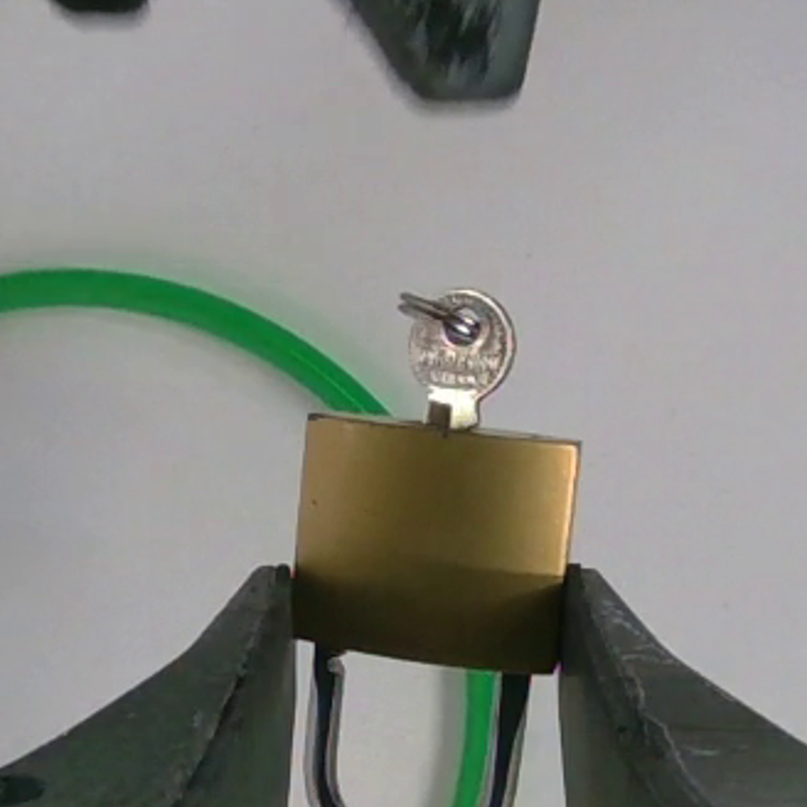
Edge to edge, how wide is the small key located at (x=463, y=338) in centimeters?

1.3 cm

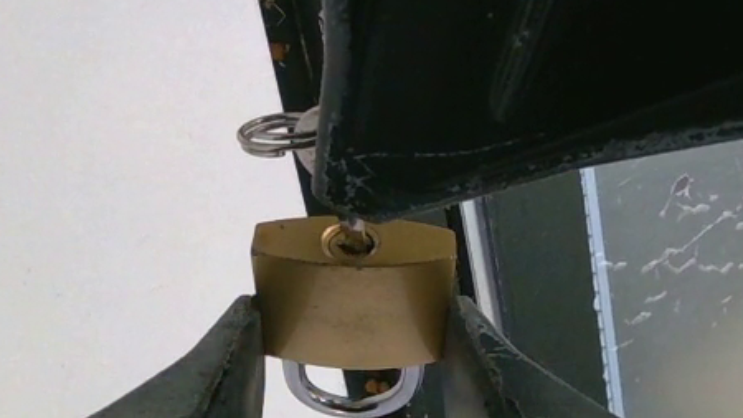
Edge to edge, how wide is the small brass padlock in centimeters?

3.6 cm

